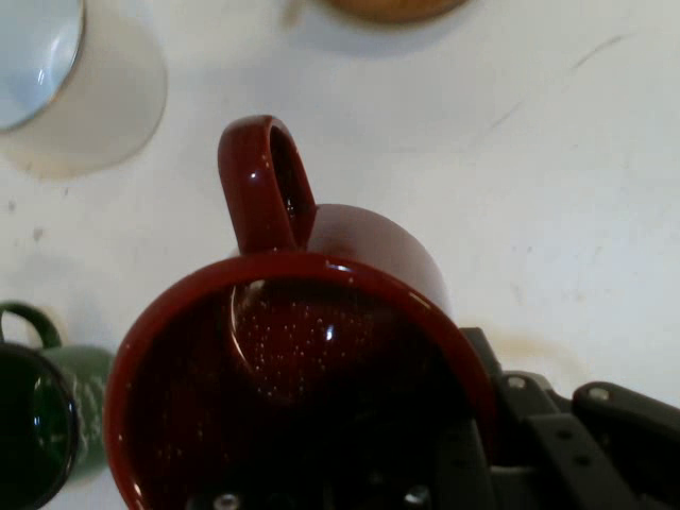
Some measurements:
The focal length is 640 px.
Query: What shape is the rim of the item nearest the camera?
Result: Its rim is round.
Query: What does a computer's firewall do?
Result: Filters network traffic to block unwanted connections.
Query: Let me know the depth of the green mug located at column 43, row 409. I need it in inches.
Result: 13.7
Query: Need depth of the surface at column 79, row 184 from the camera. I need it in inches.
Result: 16.2
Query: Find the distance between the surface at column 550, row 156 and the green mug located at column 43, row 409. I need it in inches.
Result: 12.1
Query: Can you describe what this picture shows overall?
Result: A shiny dark red mug is seen from above, close to the camera, with black gripper parts at the bottom and right. Around it on a white, slightly stained surface are a green mug on the left, a pale cup-like object at the upper left, and part of a brown item at the top edge.
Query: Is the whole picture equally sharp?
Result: No, the background looks a little blurry.
